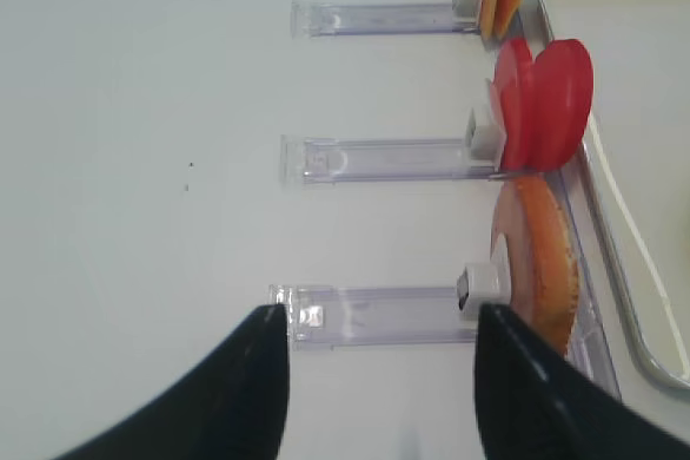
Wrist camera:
L/R offset to the tomato slice at pixel (513, 72) from the tips (millimetres)? A rough figure will do. Number only. Use signs: + is right.
82
What's the approach distance from the fingertips to the tomato slice at pixel (513, 72) (millimetres)? A rough figure will do. Number only.
243
